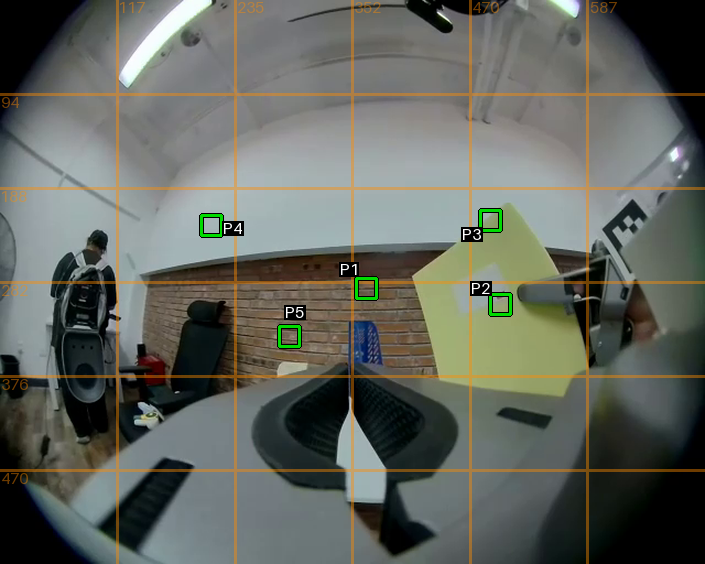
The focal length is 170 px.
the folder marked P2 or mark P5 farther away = mark P5
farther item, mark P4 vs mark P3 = mark P4
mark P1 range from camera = 0.890 m
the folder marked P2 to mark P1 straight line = 0.713 m
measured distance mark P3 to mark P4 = 1.589 m
